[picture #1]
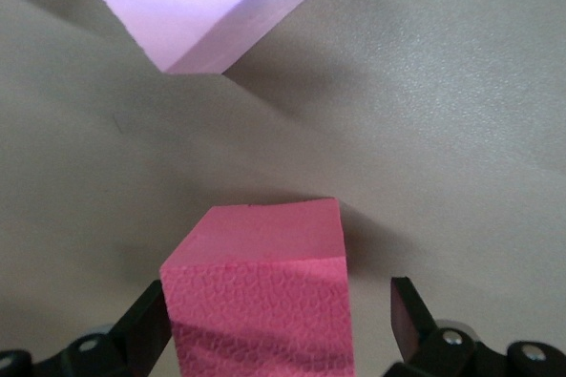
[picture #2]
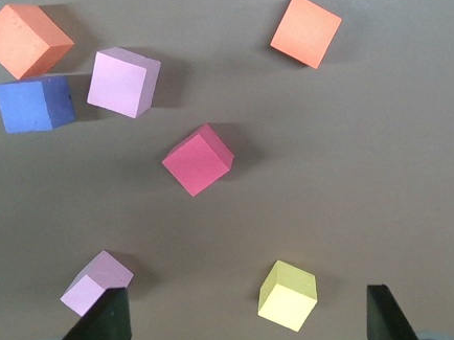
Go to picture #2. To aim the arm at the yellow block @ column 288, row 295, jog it 3.2 cm right and 19.3 cm down.
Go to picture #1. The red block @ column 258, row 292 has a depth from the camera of 11.4 cm.
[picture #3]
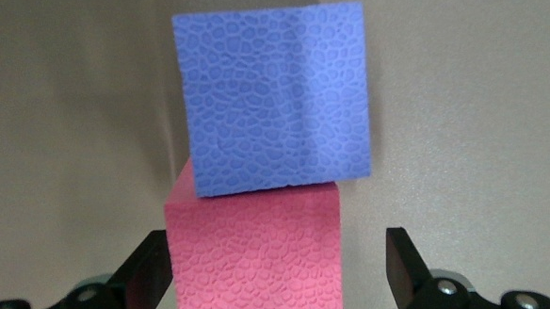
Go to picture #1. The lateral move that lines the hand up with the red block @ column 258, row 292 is 0.5 cm left.
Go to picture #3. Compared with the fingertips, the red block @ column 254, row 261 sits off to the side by 0.6 cm left.
